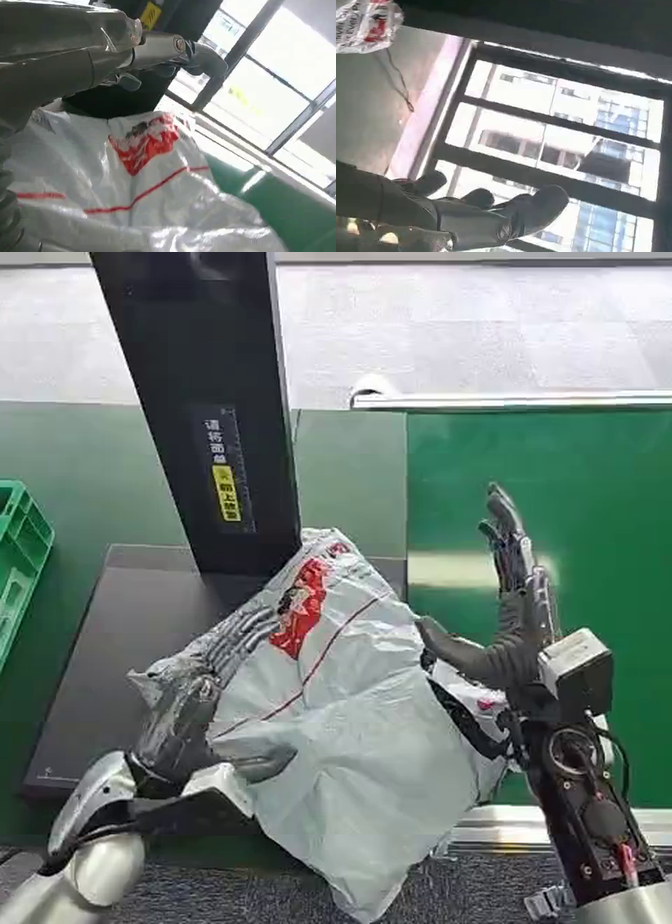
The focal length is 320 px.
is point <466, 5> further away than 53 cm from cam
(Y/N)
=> N.
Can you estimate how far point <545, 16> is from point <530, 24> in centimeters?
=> 1.7
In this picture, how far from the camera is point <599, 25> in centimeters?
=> 29.0
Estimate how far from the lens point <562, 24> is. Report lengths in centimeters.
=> 29.0
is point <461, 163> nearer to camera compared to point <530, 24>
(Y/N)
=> N.
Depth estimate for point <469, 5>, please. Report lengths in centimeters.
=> 30.3
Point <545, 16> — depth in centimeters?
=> 29.5
